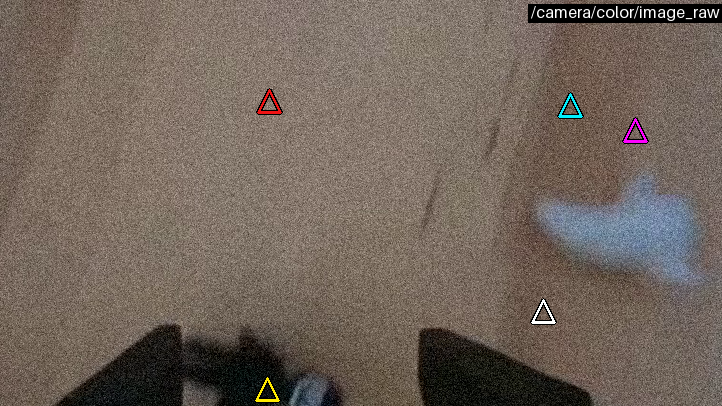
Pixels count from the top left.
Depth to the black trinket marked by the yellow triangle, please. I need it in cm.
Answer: roughly 12.4 cm
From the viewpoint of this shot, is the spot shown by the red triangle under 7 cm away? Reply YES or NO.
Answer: NO
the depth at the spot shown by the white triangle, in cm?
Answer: roughly 14.3 cm
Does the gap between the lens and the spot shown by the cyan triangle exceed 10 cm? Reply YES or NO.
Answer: YES
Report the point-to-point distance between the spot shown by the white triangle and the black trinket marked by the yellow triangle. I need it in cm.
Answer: roughly 6.4 cm
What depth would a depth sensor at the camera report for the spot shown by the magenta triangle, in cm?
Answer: roughly 15.3 cm
